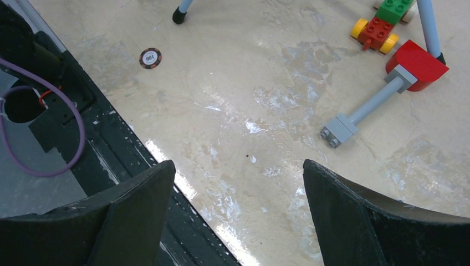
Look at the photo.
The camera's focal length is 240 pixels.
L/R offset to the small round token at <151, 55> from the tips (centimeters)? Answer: Just about 14.9 cm left.
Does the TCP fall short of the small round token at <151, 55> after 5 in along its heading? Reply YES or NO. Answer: YES
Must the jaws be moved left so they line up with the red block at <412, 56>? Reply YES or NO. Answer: NO
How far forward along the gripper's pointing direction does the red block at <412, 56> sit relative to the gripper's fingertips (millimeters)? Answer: Around 214 mm forward.
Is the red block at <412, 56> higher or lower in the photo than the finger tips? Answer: In the photo, the red block at <412, 56> appears higher than the finger tips.
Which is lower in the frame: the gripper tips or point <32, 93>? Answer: In the frame, the gripper tips appear lower than point <32, 93>.
